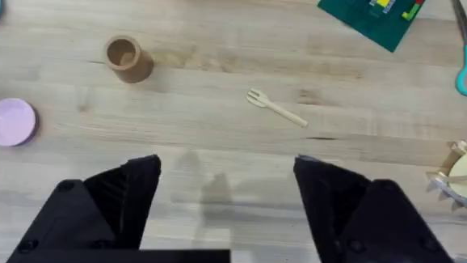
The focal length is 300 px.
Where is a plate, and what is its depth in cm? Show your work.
Location: (10, 122)
Endpoints: (11, 98), (11, 146)
Span in the image = 146 − 98 = 48 px
Real span ≈ 7.9 cm
Distance = focal length × real span / span in the image = 300 × 7.9 / 48 = 49.4 cm
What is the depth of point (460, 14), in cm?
54.2
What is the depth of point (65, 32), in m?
0.516
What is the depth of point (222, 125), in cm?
49.7
